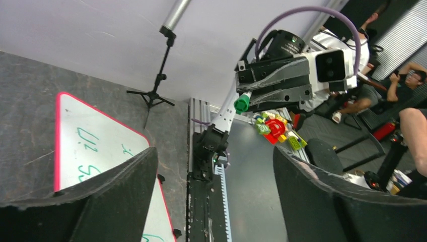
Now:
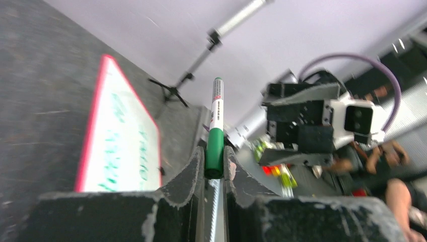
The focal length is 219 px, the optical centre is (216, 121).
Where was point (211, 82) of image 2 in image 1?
[190, 72]
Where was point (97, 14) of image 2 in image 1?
[54, 45]
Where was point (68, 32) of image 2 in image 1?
[33, 74]
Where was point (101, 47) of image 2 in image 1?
[71, 77]
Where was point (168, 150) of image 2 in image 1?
[164, 154]
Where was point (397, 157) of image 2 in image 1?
[416, 76]
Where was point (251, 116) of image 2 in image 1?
[232, 96]
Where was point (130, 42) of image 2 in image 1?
[97, 61]
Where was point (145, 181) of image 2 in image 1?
hidden
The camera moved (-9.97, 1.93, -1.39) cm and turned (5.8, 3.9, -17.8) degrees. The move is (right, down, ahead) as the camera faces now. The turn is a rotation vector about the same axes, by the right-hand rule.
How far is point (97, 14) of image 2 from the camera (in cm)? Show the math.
Same point in image 1: (54, 45)
Lens distortion: small
Corrected for the turn = (54, 45) rotated by (-5.8, -3.9, 17.8) degrees = (66, 18)
Parallax in x = 66 - 97 = -31 px
Pixels from centre = 66 - 216 = -150 px
Depth = (focal length · move right - pixels from centre · move ahead) / parallax = (219 · (-9.97) - (-150) · (-1.39)) / (-31) = (-2183.43 - 208.5) / (-31) = -2391.93 / (-31) = 77.2 cm
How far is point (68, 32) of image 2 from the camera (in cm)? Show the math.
Same point in image 1: (33, 74)
Lens distortion: small
Corrected for the turn = (33, 74) rotated by (-5.8, -3.9, 17.8) degrees = (33, 37)
Parallax in x = 33 - 68 = -35 px
Pixels from centre = 33 - 216 = -183 px
Depth = (focal length · move right - pixels from centre · move ahead) / parallax = (219 · (-9.97) - (-183) · (-1.39)) / (-35) = (-2183.43 - 254.37) / (-35) = -2437.8 / (-35) = 69.7 cm
